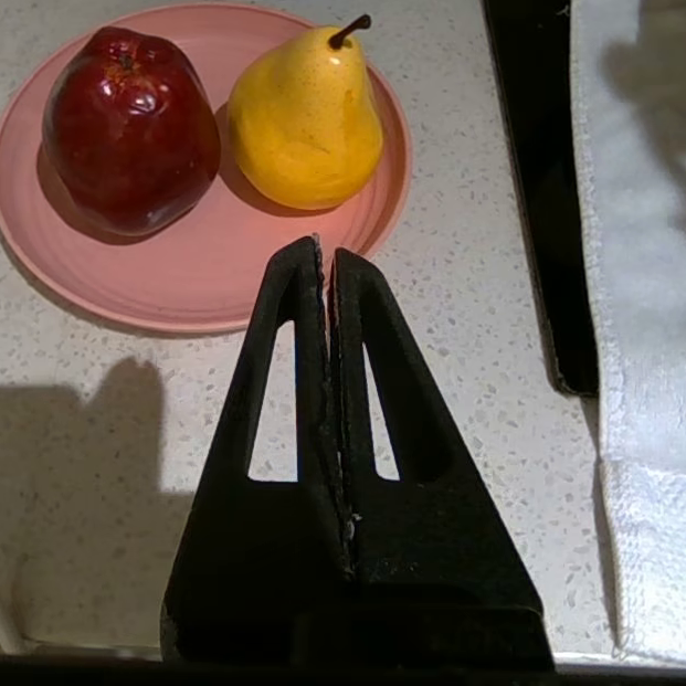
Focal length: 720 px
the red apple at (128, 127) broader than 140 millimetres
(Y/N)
N
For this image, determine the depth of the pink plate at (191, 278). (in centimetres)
31.6 centimetres
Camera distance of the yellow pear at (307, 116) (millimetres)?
284 millimetres
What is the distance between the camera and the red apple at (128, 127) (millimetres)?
267 millimetres
